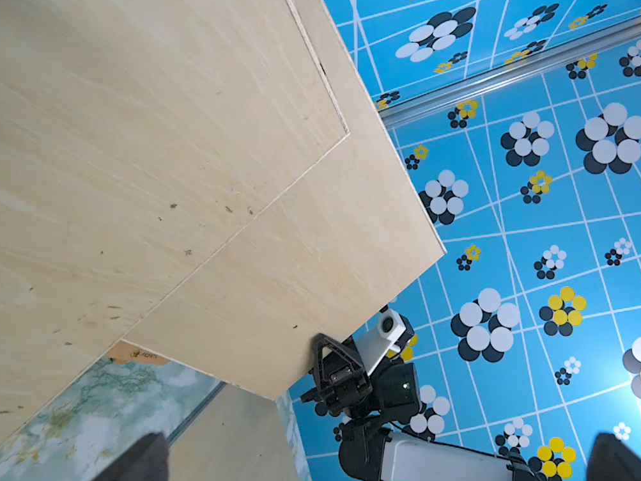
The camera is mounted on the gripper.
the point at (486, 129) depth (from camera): 87 cm.
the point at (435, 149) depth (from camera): 90 cm.
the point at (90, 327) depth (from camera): 25 cm.
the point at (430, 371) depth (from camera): 89 cm.
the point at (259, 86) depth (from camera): 20 cm.
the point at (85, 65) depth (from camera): 15 cm.
